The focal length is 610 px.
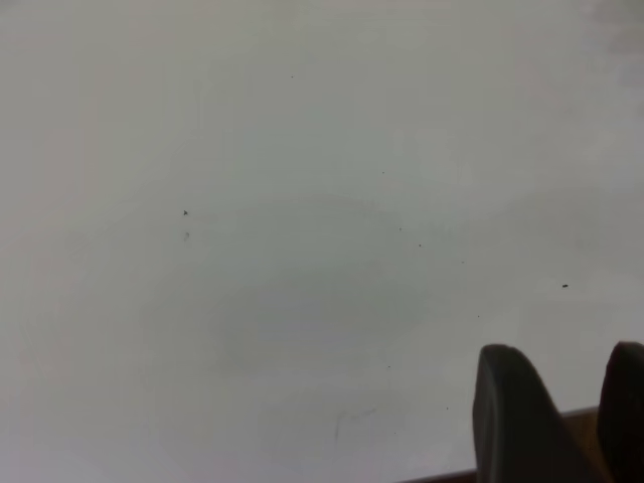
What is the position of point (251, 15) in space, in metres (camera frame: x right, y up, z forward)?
(-0.073, 0.221, 0.586)

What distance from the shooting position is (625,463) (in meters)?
0.120

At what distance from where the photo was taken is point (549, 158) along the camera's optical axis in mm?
500

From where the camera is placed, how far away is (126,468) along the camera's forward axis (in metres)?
0.406

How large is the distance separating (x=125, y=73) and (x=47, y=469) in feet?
1.111

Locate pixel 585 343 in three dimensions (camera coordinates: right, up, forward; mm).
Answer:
(177, -66, 430)

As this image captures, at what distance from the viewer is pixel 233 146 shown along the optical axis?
519mm

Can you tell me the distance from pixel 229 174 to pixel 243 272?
0.297ft

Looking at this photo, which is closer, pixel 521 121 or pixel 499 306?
pixel 499 306

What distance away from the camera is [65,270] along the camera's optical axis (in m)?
0.472

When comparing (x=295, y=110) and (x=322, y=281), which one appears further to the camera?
(x=295, y=110)

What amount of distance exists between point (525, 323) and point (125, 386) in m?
0.283

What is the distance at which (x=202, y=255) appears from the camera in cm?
47.4

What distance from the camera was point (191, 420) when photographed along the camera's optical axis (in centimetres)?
41.8

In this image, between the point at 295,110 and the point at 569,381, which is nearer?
the point at 569,381

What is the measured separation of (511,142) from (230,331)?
27.3cm

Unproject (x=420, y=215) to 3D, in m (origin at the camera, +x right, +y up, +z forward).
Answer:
(0.071, 0.026, 0.481)

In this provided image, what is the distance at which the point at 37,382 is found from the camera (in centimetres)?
43.4

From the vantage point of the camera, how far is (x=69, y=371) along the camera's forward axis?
43.6 cm

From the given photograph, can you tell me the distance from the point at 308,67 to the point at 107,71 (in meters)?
0.182

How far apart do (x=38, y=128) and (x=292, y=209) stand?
0.779 ft
